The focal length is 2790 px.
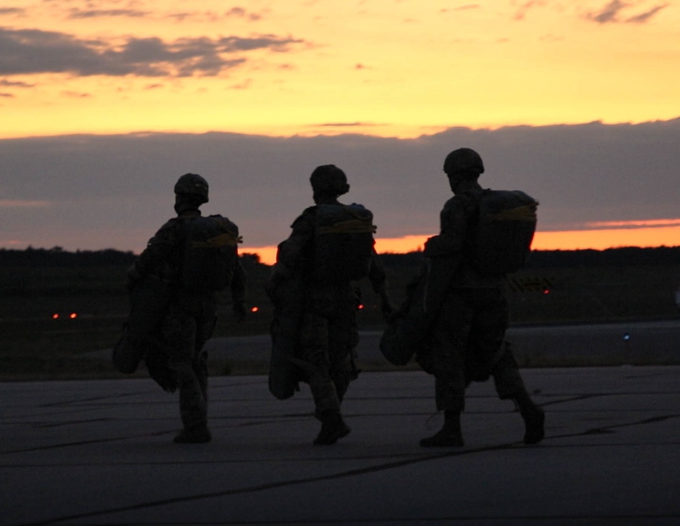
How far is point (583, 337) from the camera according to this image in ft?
219

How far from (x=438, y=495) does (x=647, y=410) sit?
365 inches

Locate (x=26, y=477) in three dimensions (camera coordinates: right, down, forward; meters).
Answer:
(-1.89, 1.29, 16.84)

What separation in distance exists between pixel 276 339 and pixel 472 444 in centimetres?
207

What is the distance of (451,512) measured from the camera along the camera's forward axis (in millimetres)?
13368

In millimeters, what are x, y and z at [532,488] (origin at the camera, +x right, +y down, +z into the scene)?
(1008, 1181, 14575)

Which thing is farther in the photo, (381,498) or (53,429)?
(53,429)

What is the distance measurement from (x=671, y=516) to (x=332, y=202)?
8342mm

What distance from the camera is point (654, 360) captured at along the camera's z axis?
43780 mm

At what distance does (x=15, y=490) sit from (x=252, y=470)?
1840 mm

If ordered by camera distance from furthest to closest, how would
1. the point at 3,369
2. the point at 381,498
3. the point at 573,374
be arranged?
the point at 3,369 > the point at 573,374 > the point at 381,498

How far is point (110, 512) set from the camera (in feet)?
45.6

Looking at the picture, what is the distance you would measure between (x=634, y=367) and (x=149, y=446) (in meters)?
17.5

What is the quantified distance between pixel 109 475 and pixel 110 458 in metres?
1.99

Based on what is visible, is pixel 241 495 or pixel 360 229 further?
pixel 360 229

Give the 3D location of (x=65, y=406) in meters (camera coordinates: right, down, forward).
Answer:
(-2.90, 1.51, 29.41)

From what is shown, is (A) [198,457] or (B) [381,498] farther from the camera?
(A) [198,457]

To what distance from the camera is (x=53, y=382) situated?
1551 inches

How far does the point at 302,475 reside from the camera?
1627cm

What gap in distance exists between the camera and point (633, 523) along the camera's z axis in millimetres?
12464

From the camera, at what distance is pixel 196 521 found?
1331 cm

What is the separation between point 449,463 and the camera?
17060 millimetres

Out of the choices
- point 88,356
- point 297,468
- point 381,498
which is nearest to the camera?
point 381,498
